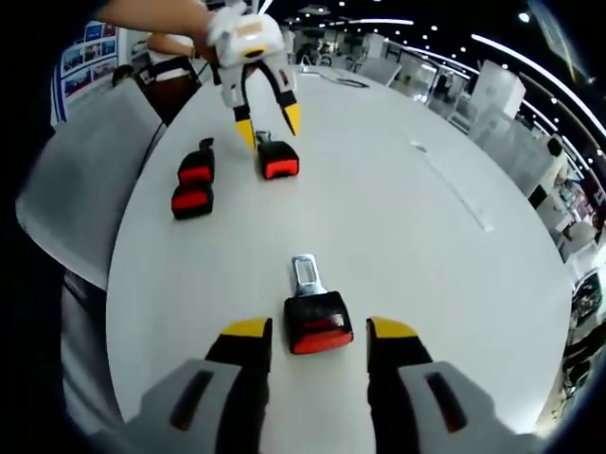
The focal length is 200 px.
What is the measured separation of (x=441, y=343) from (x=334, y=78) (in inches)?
49.07

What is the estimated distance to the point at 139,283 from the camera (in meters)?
0.16

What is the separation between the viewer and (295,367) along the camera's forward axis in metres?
0.14

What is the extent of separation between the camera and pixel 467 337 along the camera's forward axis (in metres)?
0.16

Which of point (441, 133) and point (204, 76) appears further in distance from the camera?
point (204, 76)

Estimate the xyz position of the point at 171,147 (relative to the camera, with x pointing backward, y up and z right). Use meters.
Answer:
(-0.315, 0.176, -0.283)

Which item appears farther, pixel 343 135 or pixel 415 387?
pixel 343 135

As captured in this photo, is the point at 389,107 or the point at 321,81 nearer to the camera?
the point at 389,107

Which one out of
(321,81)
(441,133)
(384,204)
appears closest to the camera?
(384,204)

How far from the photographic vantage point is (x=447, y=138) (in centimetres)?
53.2

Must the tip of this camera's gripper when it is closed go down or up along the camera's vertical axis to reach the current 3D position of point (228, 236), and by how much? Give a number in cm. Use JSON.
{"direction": "up", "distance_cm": 5.7}

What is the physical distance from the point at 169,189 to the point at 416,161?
1.494 ft

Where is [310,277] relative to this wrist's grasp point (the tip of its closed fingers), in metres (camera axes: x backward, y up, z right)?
(-0.053, 0.021, -0.003)

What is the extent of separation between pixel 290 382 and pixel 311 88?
86.3 centimetres

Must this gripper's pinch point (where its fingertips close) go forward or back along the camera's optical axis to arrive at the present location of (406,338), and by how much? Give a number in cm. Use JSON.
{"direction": "back", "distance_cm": 5.1}

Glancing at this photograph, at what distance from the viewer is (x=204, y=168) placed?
0.23 m

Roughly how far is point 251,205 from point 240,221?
2.7 centimetres

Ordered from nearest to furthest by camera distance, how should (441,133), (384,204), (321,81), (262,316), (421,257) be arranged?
(262,316), (421,257), (384,204), (441,133), (321,81)

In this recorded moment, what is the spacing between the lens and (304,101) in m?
0.51

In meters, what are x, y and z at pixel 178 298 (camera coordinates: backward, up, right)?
(-0.157, -0.064, -0.126)

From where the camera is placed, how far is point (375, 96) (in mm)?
700

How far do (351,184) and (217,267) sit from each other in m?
0.21

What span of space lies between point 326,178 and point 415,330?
0.23 metres

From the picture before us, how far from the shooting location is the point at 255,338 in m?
0.08

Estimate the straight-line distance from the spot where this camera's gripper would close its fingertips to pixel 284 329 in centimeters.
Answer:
4.5

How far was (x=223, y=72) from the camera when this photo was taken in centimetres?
18.0

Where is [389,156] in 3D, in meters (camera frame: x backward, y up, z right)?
(-0.351, 0.149, 0.157)
